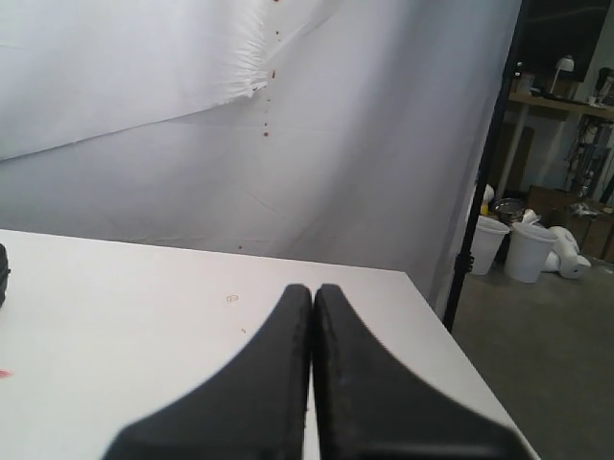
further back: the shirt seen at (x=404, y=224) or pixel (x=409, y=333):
Shirt not found.
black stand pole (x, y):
(x=480, y=192)
